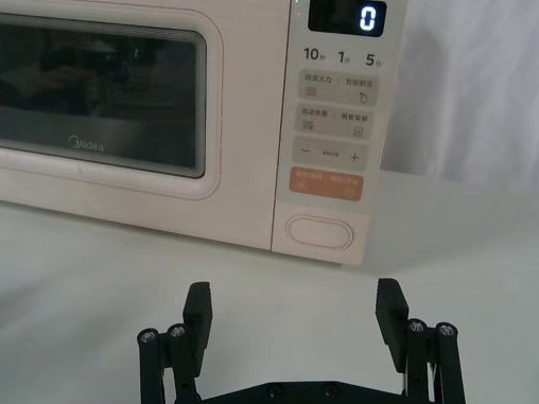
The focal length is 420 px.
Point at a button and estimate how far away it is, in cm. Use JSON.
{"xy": [311, 230], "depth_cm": 36.1}
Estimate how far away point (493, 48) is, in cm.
58.0
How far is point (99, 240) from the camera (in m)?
0.39
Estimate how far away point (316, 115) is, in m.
0.32
